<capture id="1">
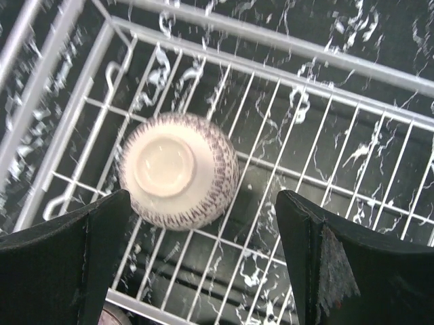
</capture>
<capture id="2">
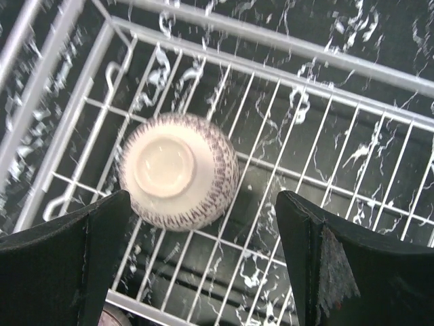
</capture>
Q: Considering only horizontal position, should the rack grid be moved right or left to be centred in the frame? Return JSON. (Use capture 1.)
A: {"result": "right"}
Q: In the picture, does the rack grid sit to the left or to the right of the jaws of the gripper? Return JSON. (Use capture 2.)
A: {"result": "left"}
